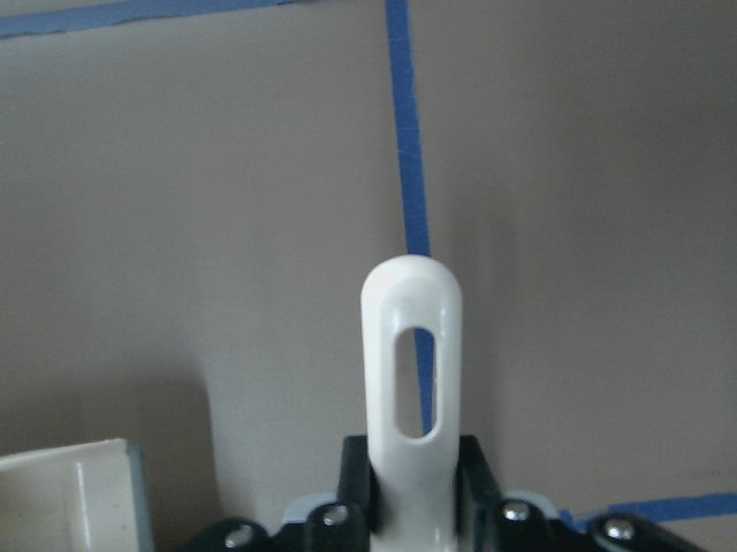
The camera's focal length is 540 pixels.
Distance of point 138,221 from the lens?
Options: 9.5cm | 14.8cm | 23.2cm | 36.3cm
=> 23.2cm
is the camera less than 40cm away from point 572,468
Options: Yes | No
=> Yes
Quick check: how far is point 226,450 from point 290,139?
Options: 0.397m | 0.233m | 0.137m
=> 0.137m
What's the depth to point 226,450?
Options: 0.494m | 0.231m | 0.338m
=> 0.231m
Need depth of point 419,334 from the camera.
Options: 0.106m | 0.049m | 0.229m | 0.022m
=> 0.229m
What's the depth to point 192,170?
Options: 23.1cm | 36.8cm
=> 23.1cm
